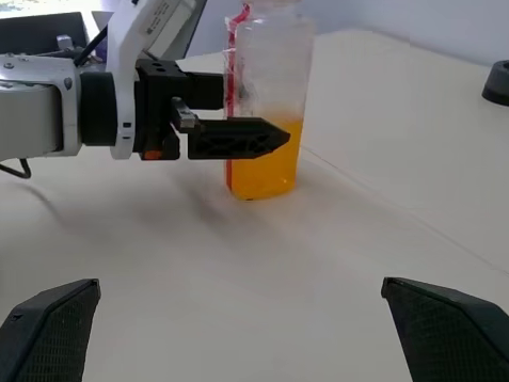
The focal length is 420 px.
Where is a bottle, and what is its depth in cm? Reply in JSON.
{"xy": [270, 34], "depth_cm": 27.8}
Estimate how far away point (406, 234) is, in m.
0.332
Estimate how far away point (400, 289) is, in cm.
9.6
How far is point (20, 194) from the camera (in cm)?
39.4
